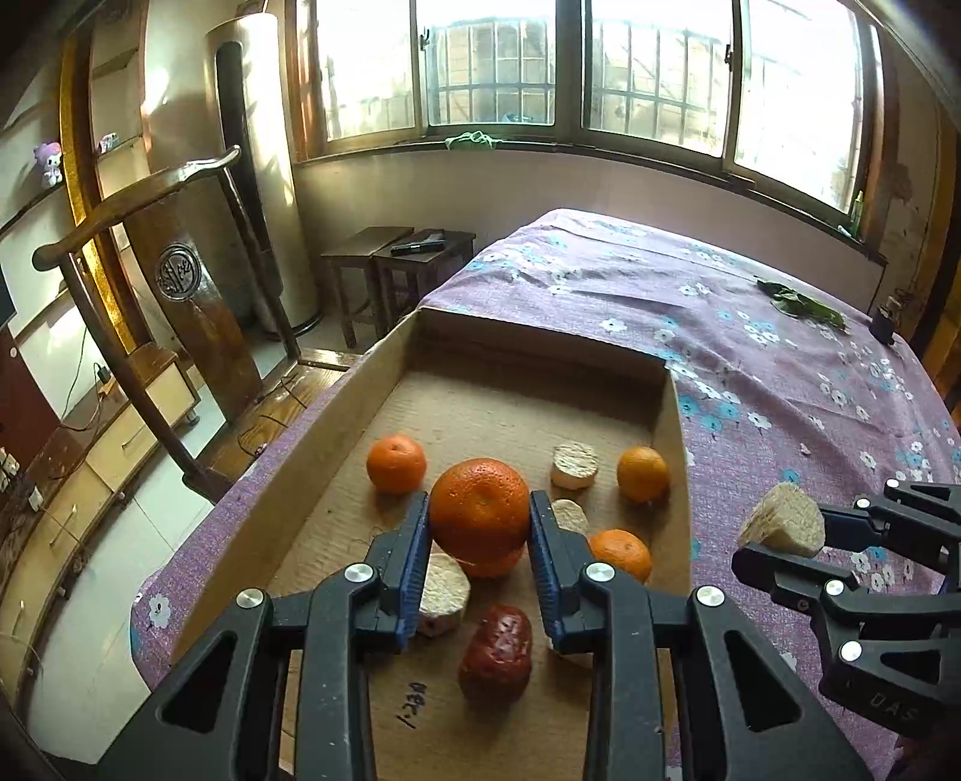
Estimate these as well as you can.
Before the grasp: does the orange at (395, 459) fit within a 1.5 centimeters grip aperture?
No.
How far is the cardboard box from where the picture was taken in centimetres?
Approximately 27.4 centimeters.
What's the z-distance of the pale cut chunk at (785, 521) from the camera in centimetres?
Approximately 9.9 centimeters.
